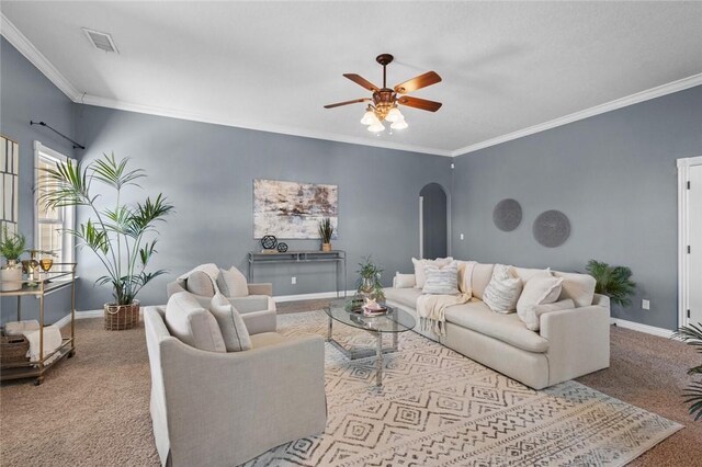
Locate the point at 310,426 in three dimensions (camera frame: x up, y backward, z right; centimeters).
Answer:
(-114, -191, -24)

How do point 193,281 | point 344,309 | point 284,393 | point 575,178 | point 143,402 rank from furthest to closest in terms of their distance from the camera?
point 575,178 > point 344,309 > point 193,281 > point 143,402 > point 284,393

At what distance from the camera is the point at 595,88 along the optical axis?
397cm

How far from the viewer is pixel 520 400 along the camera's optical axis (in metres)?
2.37

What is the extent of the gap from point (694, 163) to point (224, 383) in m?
5.28

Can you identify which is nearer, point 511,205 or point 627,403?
point 627,403

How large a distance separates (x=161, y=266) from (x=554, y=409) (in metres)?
4.98

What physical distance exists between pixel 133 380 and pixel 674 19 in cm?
535

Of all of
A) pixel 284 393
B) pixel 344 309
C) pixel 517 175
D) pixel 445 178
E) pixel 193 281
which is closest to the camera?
pixel 284 393

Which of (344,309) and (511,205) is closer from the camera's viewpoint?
(344,309)

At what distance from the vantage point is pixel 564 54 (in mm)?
3193

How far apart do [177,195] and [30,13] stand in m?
2.52

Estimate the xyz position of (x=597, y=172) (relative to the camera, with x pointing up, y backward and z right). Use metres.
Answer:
(0.88, -4.67, 3.55)

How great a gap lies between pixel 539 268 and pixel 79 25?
6577 millimetres

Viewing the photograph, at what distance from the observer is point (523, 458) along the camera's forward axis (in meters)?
1.77

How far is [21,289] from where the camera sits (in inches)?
98.0

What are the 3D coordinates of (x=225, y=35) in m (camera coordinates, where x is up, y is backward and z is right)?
(1.80, -2.94, -1.14)

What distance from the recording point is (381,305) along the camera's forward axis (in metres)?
3.34

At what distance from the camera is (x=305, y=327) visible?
4.15 metres

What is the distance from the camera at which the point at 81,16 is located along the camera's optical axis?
2736 mm

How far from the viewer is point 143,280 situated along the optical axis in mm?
4602

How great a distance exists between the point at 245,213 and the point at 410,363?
3.61 m

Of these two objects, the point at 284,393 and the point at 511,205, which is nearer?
the point at 284,393
